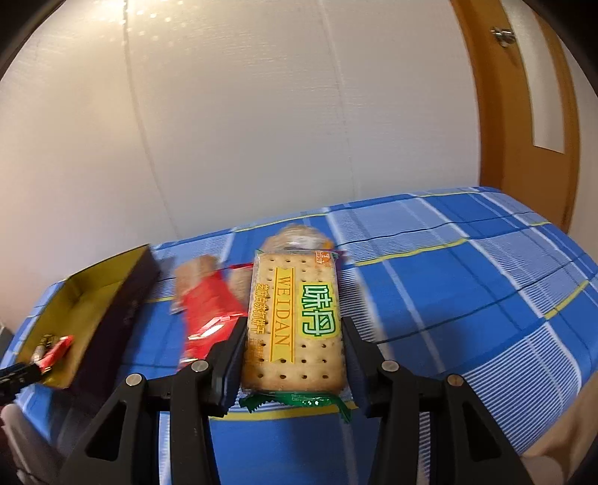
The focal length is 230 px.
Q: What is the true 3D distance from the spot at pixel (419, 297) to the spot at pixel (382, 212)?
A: Close to 19.6 centimeters.
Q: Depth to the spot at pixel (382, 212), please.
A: It's roughly 35.2 centimeters from the lens.
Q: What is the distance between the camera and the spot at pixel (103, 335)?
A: Estimated at 17.4 centimeters.
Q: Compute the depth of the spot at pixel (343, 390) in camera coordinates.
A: Around 9.1 centimeters.
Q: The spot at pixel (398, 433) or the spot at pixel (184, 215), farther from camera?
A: It would be the spot at pixel (184, 215).
